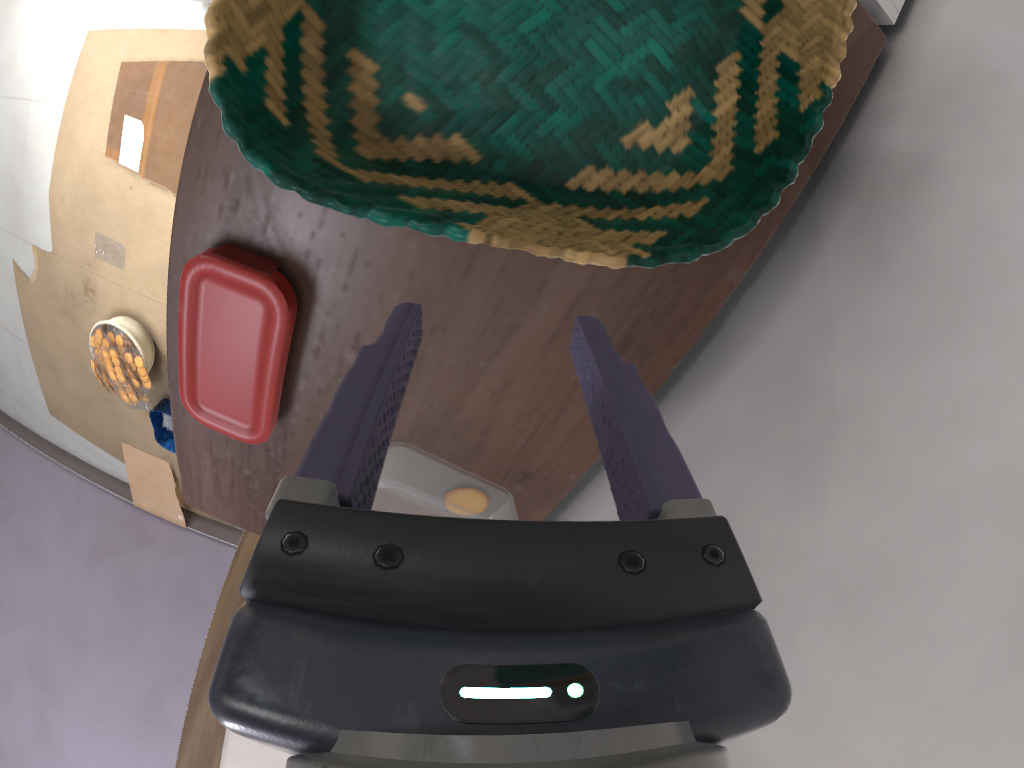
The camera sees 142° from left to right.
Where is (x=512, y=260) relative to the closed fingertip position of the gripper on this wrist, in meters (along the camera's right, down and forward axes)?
(0.006, -0.059, 0.098)

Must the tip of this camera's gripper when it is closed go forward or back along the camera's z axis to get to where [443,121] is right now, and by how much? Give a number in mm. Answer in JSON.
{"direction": "forward", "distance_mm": 39}

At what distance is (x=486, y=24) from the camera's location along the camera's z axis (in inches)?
6.76

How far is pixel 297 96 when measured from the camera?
0.170 metres

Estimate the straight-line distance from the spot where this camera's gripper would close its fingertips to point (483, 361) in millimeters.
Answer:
145

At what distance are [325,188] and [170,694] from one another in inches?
84.48

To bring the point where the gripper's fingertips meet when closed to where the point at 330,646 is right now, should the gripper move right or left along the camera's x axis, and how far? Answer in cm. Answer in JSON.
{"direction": "left", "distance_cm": 1.7}

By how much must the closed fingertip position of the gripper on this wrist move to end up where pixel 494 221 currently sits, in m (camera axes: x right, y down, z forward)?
(-0.002, -0.053, 0.017)

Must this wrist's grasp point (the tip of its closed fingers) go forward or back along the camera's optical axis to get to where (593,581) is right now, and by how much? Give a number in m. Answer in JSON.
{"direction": "back", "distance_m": 0.112}

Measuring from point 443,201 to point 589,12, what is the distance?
0.150m

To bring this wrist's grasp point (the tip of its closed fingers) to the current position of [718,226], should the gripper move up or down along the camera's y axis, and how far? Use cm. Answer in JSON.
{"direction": "up", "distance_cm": 5.6}

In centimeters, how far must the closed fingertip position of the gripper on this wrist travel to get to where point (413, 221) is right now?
5.8

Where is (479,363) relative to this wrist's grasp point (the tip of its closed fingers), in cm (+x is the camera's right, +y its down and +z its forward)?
(-1.9, 0.8, 14.5)

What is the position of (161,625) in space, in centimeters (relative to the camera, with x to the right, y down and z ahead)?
(-162.4, 111.9, 117.5)

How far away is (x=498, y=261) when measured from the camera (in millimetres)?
265

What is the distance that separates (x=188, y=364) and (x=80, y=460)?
8.712ft

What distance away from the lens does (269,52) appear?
13.8 cm

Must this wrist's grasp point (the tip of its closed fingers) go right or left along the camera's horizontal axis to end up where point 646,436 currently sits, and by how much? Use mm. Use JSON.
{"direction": "right", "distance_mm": 40}

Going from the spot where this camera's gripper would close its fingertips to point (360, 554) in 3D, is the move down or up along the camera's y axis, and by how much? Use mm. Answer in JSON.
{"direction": "down", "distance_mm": 48}

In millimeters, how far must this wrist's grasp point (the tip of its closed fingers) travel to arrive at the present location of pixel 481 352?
140
